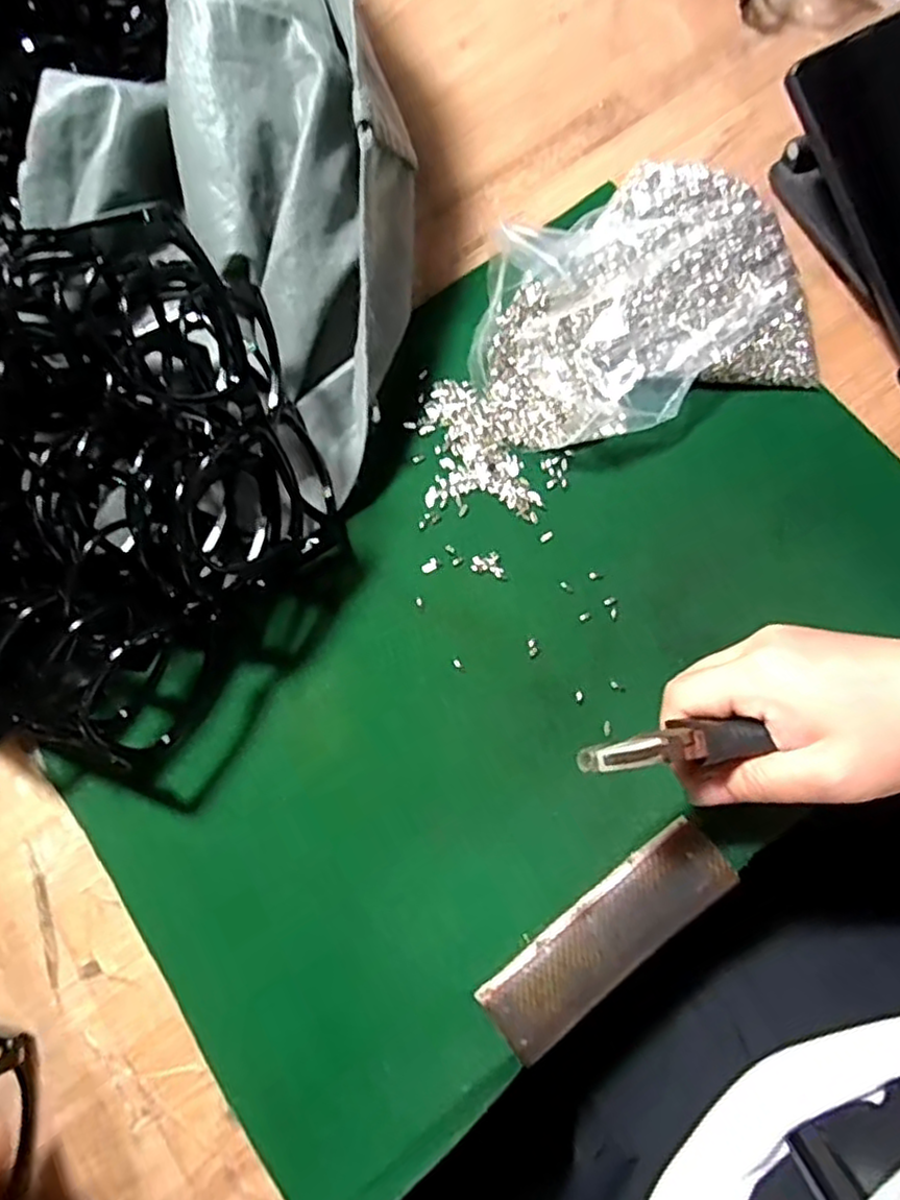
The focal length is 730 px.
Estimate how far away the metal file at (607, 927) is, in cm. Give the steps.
Edges: (499, 1033), (714, 843)
Actual size ~ 12.2 cm
Size in the image = sqrt((714 - 499)**2 + (1033 - 843)**2) = 287 px
Distance = focal length * actual size / size in the image = 730 * 12.2 / 287 = 31.0 cm
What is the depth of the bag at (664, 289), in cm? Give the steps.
Edges: (469, 357), (796, 271)
Actual size ~ 17.7 cm
Size in the image = sqrt((796 - 469)**2 + (357 - 271)**2) = 338 px
Distance = focal length * actual size / size in the image = 730 * 17.7 / 338 = 38.2 cm
